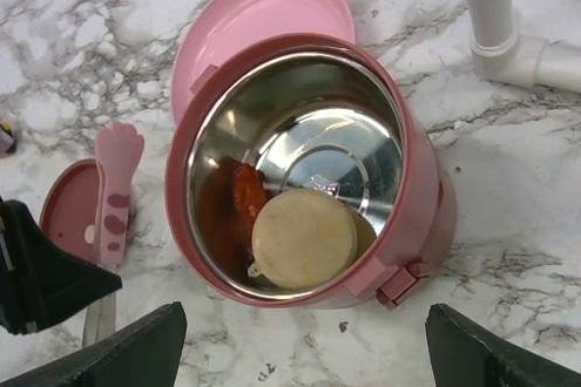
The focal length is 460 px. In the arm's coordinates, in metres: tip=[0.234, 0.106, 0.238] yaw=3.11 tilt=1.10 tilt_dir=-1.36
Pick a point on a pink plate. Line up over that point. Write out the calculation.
Pink plate: pixel (269, 4)
Spot straight below the gripper: (442, 325)
Offset right in the image ≈ -0.145 m
Offset up in the image ≈ 0.315 m
Image right, in the arm's axes = (cos(yaw), sin(yaw)) = (cos(3.11), sin(3.11)) = (-1.000, 0.032)
Image up, in the arm's axes = (-sin(yaw), cos(yaw)) = (-0.032, -1.000)
Move = offset right · image right + offset up · image up = -0.145 · (-1.000, 0.032) + 0.315 · (-0.032, -1.000) = (0.135, -0.320) m
Target = tip + move = (0.234, 0.106) + (0.135, -0.320) = (0.369, -0.214) m
Distance to move = √(0.135² + (-0.320)²) = 0.347 m
Lined up before moving (within 0.02 m)? 0.347 ≥ 0.02, so no
